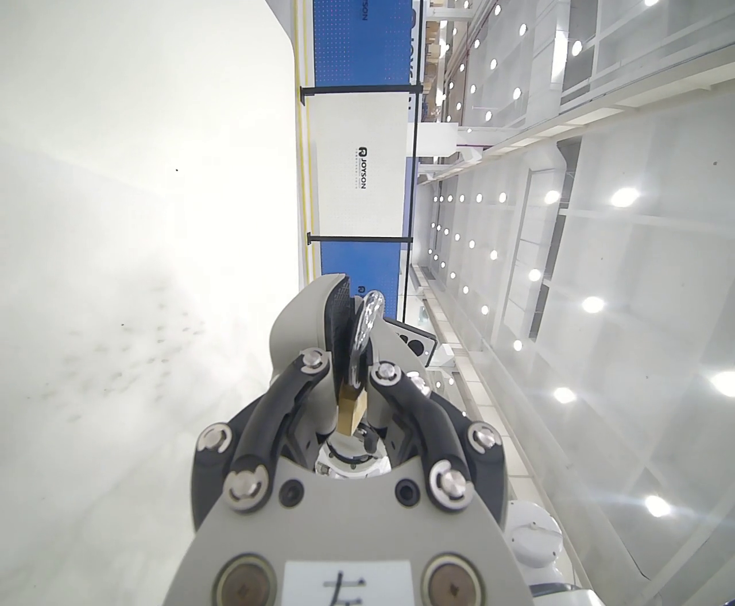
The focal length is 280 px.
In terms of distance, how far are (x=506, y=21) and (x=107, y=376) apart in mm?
11287

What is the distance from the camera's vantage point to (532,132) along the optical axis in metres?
6.821

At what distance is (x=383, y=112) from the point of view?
95.39 inches

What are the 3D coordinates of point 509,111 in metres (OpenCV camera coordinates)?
(4.463, -5.625, 7.768)

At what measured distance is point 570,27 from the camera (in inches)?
203.47

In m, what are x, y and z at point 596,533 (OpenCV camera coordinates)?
(5.450, 5.302, 5.623)

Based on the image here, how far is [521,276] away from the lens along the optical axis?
28.702 feet

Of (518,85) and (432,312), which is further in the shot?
(432,312)

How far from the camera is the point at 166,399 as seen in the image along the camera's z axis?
0.721 ft

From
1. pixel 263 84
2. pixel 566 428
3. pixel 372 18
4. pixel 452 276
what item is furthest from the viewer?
pixel 452 276

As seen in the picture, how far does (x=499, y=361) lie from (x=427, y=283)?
392.1cm

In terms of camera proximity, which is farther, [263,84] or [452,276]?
[452,276]

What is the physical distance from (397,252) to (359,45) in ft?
6.031

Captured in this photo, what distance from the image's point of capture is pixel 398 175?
264.2 centimetres

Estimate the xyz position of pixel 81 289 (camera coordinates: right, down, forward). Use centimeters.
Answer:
(-15.6, -0.7, 14.6)

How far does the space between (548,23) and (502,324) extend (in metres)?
8.042

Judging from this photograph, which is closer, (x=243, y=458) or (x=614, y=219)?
(x=243, y=458)

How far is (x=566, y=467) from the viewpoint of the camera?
6.743 meters

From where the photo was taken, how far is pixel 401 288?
316.5 cm

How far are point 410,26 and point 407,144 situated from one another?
2.943 feet

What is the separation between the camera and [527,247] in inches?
334.04

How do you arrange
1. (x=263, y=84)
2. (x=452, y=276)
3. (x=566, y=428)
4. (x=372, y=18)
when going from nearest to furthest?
(x=263, y=84) < (x=372, y=18) < (x=566, y=428) < (x=452, y=276)

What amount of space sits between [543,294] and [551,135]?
14.331 ft
